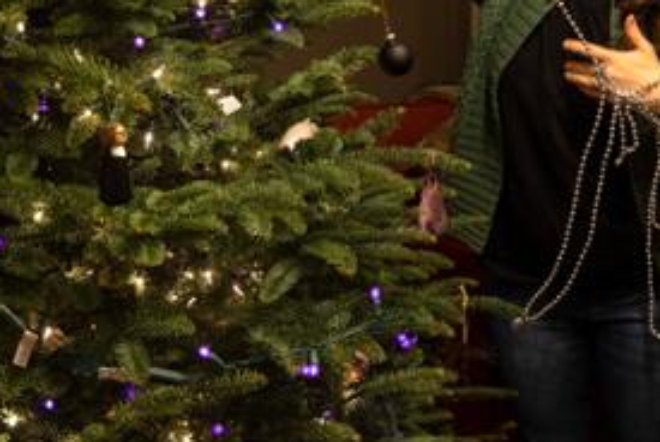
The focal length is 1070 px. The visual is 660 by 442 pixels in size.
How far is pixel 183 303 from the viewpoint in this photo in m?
1.20

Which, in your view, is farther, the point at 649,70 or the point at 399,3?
the point at 399,3

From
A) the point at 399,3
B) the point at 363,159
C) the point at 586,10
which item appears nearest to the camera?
the point at 363,159

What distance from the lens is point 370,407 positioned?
4.36ft

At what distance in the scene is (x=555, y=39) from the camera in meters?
1.60

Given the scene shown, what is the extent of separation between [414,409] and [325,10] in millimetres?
542

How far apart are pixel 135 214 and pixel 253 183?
131mm

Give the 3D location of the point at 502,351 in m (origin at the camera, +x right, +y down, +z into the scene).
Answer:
(0.28, 0.21, 1.77)

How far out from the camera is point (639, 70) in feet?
4.53

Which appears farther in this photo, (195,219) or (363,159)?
(363,159)

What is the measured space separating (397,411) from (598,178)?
1.56 ft

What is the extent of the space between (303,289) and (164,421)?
22 centimetres

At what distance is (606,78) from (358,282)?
425mm

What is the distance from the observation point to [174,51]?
118cm

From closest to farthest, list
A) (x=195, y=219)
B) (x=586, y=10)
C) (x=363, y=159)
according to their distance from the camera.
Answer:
1. (x=195, y=219)
2. (x=363, y=159)
3. (x=586, y=10)

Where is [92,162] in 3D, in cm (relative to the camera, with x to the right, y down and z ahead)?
(-27, -7, 118)

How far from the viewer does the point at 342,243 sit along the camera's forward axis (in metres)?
1.21

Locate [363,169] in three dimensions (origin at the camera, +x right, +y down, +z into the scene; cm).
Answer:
(4, -6, 123)

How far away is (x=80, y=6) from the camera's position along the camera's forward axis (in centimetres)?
114

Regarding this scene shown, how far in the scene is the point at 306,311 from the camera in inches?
47.4

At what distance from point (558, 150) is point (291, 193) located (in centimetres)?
62

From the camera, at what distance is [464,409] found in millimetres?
2328

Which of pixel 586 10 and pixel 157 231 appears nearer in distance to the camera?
pixel 157 231
